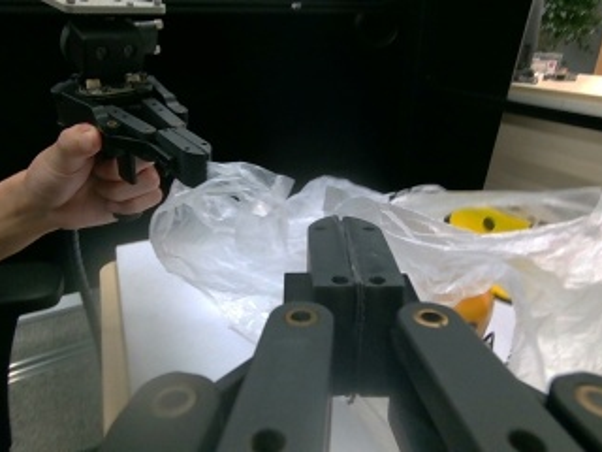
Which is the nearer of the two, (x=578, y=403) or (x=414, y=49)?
(x=578, y=403)

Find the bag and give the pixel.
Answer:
(506,245)

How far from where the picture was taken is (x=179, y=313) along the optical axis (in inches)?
18.53

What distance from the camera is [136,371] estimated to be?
394 mm

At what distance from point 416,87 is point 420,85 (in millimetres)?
17

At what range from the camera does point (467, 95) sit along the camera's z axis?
1420 millimetres

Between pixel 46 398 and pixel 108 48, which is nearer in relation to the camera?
pixel 108 48

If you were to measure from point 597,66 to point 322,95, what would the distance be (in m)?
3.609

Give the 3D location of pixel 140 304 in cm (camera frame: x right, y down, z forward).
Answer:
(-19.1, 9.3, 48.7)

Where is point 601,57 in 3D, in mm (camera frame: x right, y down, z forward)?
(2749, -1544, 3692)

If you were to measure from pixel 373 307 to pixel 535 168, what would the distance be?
5.903 feet

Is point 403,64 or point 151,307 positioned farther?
point 403,64

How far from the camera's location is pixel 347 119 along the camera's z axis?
160.8 cm

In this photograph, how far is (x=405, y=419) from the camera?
0.070m

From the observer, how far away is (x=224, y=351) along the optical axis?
41.5 cm

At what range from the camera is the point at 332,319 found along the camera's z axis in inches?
2.75

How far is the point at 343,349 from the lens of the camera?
0.267 ft

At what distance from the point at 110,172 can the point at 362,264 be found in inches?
10.33
